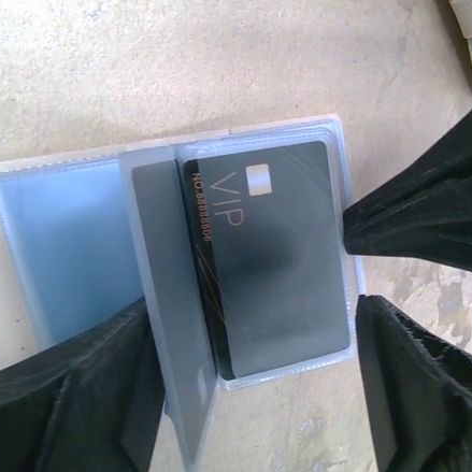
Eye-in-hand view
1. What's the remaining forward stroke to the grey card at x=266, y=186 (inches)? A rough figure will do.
2 in forward.
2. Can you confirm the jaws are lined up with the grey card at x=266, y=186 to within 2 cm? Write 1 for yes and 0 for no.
1
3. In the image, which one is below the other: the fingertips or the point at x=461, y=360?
The point at x=461, y=360.
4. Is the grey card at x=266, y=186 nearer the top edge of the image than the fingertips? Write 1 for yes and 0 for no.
1.
